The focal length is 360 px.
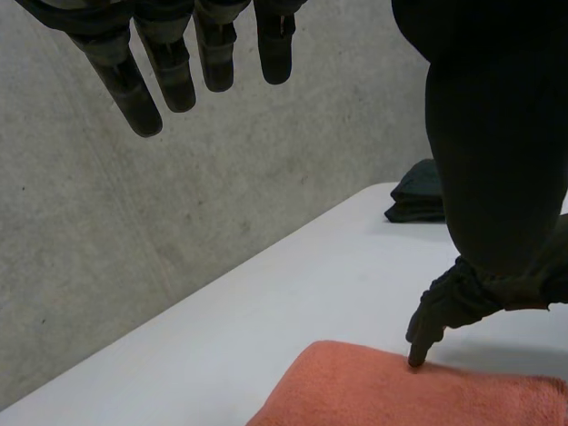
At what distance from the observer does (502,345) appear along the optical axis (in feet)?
1.121

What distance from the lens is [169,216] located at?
0.734 metres

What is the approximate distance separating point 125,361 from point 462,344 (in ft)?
1.657

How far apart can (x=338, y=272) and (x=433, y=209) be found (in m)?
0.208

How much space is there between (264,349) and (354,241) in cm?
31.2

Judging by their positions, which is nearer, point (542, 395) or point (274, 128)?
point (542, 395)

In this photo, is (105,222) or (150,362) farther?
(105,222)

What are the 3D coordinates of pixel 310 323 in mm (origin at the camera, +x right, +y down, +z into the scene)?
(36, 153, 488)

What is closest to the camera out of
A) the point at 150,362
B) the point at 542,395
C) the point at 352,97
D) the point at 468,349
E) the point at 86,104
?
the point at 542,395

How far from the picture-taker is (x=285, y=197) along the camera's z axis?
90.0cm

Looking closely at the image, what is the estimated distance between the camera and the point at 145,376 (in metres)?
0.515

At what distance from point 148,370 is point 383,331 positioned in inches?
13.83

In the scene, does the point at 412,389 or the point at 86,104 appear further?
the point at 86,104

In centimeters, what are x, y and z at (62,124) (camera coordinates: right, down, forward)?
(-38.8, -15.5, 62.5)

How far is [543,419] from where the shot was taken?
254 millimetres

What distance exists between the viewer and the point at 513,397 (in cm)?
27.6

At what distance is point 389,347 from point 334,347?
0.198 feet

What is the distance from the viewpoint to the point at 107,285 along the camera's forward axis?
0.670 metres

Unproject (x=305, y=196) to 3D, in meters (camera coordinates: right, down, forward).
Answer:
(0.057, -0.043, 0.936)

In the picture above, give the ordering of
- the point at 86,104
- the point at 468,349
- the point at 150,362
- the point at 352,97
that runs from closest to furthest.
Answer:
the point at 468,349 → the point at 150,362 → the point at 86,104 → the point at 352,97

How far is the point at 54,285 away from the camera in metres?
0.620

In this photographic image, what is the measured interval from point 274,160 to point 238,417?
616 mm

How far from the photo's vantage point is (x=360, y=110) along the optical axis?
3.444 feet
